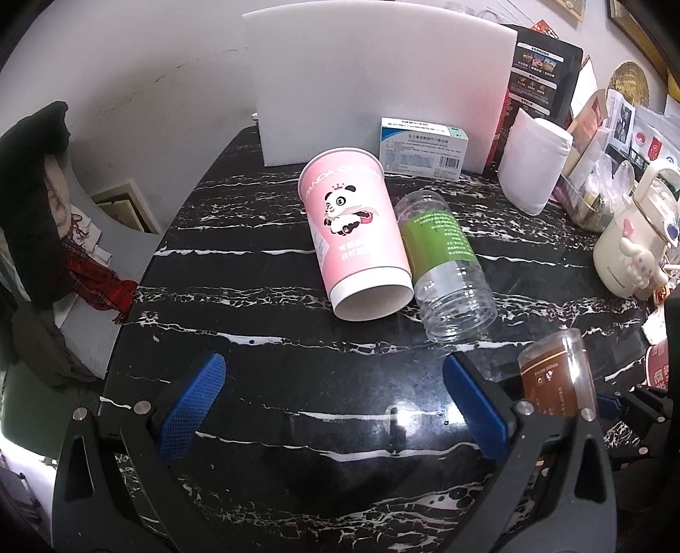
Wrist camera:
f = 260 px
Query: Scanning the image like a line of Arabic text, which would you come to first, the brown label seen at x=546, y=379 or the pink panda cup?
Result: the brown label
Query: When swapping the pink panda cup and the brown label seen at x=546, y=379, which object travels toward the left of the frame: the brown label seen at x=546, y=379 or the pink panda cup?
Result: the brown label
